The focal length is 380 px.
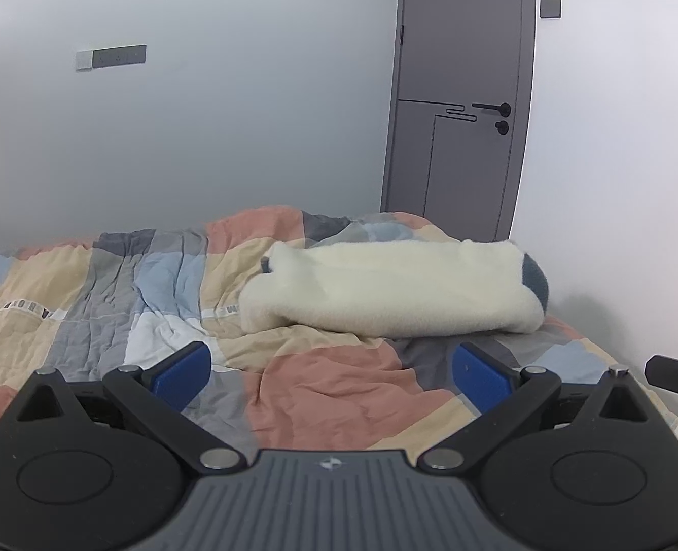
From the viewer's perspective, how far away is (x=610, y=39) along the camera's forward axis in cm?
70.0

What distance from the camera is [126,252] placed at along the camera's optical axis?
83.7 cm

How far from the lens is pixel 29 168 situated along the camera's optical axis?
139.5cm

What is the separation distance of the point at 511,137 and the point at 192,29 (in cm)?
150.4

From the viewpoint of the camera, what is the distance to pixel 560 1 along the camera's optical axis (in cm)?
81.3

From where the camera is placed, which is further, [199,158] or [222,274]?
[199,158]

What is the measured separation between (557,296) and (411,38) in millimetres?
1495

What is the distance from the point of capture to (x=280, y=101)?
177.5 centimetres

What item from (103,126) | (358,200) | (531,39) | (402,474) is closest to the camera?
(402,474)

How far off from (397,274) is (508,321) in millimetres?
193

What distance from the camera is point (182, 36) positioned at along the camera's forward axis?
4.728 ft

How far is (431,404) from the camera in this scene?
0.392 meters

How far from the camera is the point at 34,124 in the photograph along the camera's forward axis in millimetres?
1316

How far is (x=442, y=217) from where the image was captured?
5.740ft

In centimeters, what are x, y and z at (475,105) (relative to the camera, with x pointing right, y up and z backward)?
(55.9, 68.3, -136.6)

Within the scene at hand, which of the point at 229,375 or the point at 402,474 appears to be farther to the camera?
the point at 229,375

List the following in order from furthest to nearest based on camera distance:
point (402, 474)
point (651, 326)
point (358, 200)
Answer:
point (358, 200) > point (651, 326) > point (402, 474)

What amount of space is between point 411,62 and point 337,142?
60.4cm

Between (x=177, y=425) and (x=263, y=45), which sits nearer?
(x=177, y=425)

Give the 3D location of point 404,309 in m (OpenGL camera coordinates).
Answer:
(0.094, -0.048, -0.538)

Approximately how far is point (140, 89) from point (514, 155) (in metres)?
1.670

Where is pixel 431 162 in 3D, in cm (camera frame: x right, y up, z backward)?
(45.0, 54.5, -176.5)

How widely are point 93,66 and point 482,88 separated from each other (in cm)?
176.6
